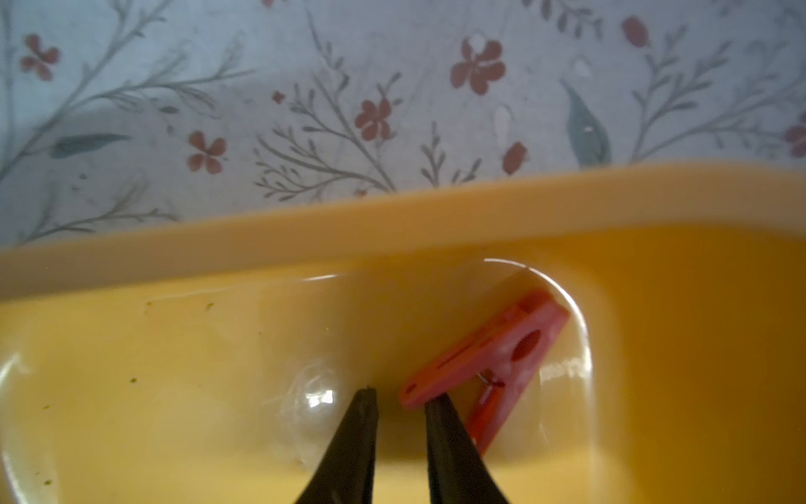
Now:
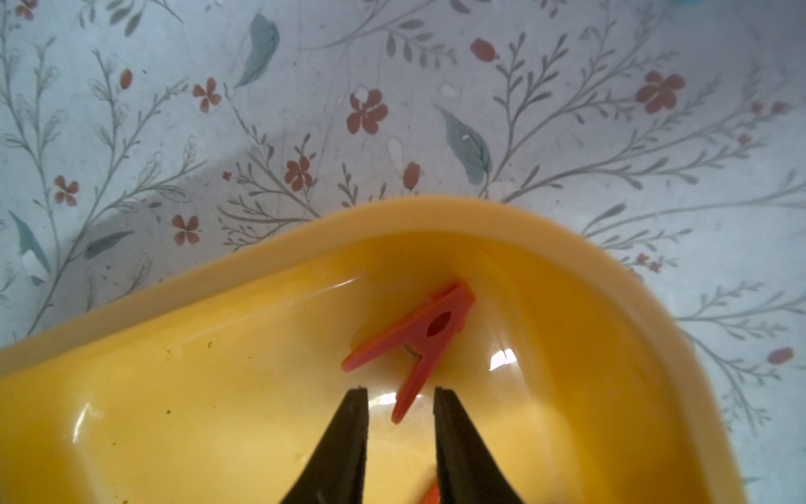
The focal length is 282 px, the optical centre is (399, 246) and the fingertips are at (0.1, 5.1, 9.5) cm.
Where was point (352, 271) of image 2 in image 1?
[418, 257]
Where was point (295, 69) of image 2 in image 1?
out of view
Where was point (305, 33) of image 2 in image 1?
out of view
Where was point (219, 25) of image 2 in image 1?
out of view
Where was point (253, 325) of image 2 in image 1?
[274, 294]
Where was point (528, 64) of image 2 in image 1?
[681, 64]
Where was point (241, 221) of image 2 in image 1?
[284, 161]
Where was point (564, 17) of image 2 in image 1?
[734, 20]
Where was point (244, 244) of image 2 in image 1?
[282, 190]
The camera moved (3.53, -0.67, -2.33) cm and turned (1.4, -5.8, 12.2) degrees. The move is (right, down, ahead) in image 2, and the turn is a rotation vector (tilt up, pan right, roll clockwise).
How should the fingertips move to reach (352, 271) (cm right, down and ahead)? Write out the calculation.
Match in image 1: (418, 257)
Lens distortion: small
With the camera's turn undone = (418, 257) rotated by (-1.4, 5.8, -12.2) degrees = (449, 257)
Shift in x = 449 - 352 = 97 px
Pixels from centre = 449 - 399 = 50 px
Depth = (focal length * move right - pixels from centre * move ahead) / shift = (282 * 3.53 - 50 * (-2.33)) / 97 = (995.46 - (-116.5)) / 97 = 1111.96 / 97 = 11.5 cm
Right of the camera = (x - centre x) * depth / focal length = (352 - 399) * 11.5 / 282 = -1.9 cm
Down from the camera = (y - centre y) * depth / focal length = (271 - 246) * 11.5 / 282 = 1.0 cm
Offset = (right, down, depth) - fingertips = (-1.9, 1.0, 11.5) - (0.1, 5.1, 9.5) = (-2.0, -4.1, 2.0) cm
Between the fingers? no
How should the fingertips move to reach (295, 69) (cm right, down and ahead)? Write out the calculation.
Match in image 1: out of view, so can't triangulate
Depth by eye ≈ 11.3 cm
Right of the camera ≈ -4.2 cm
Down from the camera ≈ -6.6 cm
Offset = (right, down, depth) - fingertips = (-4.2, -6.6, 11.3) - (0.1, 5.1, 9.5) = (-4.3, -11.7, 1.8) cm
Between the fingers? no
